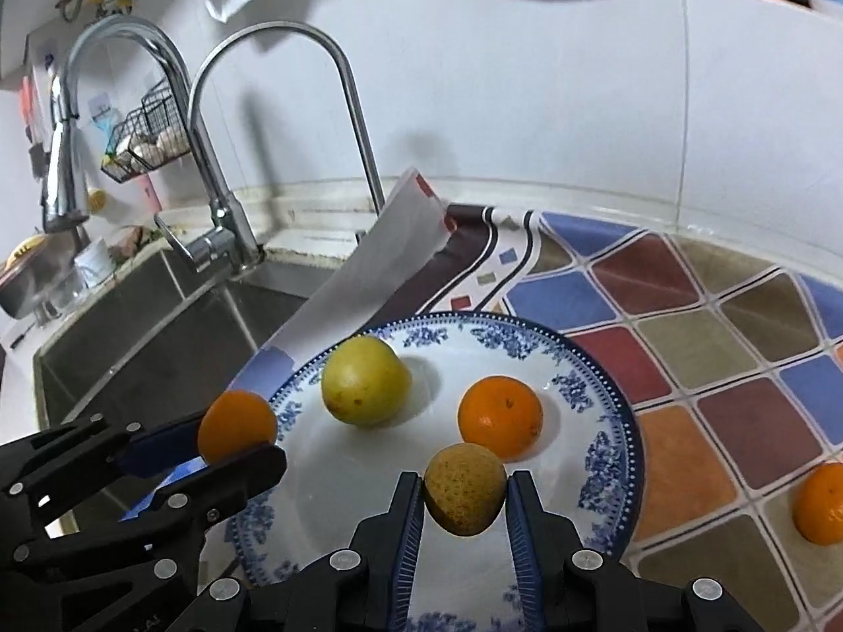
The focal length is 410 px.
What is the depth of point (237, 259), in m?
0.460
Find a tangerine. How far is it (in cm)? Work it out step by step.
Location: (500, 412)
Edges: (463, 396), (539, 434)
Span in pixels = √((539 − 463)² + (434 − 396)²) = 85 px
Physical span ≈ 4.0 cm
Distance from the camera = focal length × physical span ÷ span in pixels = 410 × 4.0 ÷ 85 = 19.3 cm
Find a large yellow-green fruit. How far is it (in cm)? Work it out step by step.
Location: (365, 385)
Edges: (332, 352), (394, 414)
Span in pixels = √((394 − 332)² + (414 − 352)²) = 88 px
Physical span ≈ 4.7 cm
Distance from the camera = focal length × physical span ÷ span in pixels = 410 × 4.7 ÷ 88 = 21.9 cm
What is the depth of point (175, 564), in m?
0.076
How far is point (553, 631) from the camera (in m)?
0.063
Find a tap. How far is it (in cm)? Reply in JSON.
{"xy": [229, 240], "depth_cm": 42.8}
